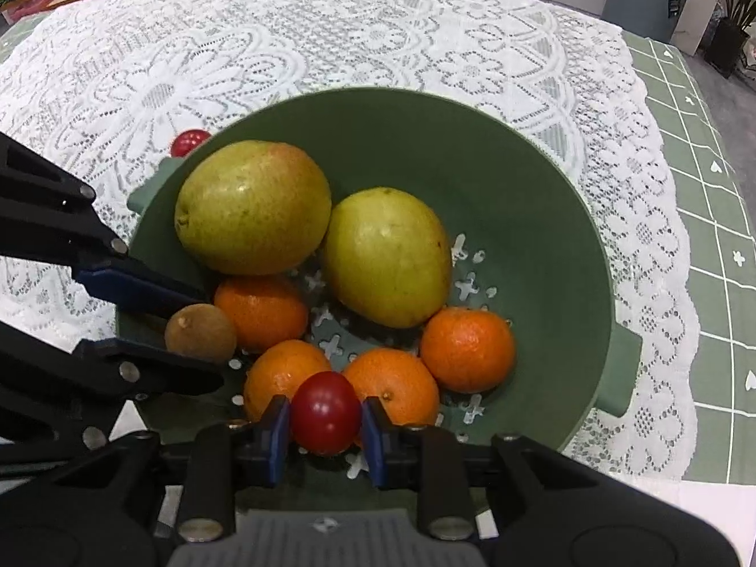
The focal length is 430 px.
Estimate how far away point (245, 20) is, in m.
0.377
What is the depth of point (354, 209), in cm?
18.9
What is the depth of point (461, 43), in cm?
32.7
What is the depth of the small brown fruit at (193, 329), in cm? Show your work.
True span ~ 2.8 cm
Edge pixels: (167, 323), (236, 339)
Apparent span = sqrt((236 - 167)**2 + (339 - 323)**2) = 71 px
Depth = focal length * true span / apparent span = 430 * 2.8 / 71 = 17.0 cm
